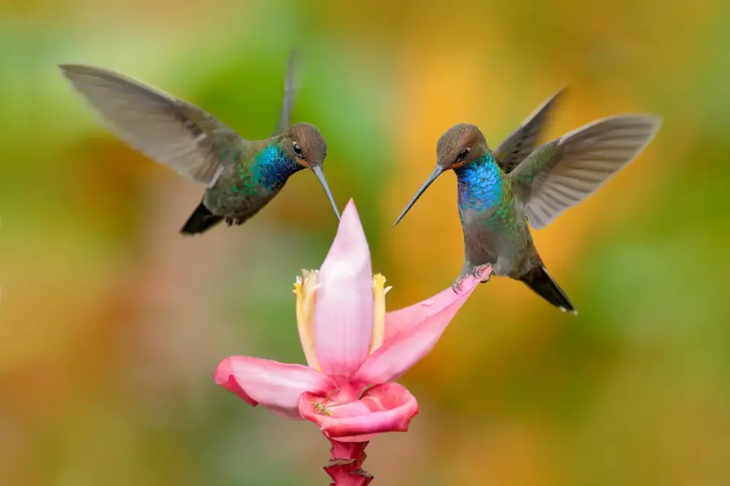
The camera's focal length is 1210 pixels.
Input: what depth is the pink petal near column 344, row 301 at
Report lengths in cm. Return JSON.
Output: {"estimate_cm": 49.0}
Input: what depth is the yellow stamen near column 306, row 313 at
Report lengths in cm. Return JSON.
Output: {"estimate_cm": 52.0}
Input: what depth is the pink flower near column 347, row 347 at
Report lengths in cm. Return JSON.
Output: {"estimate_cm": 49.4}
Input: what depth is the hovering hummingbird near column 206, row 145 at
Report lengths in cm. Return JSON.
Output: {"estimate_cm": 63.2}
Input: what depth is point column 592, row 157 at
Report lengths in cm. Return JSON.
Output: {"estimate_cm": 60.7}
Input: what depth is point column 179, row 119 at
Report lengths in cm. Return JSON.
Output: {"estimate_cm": 62.3}
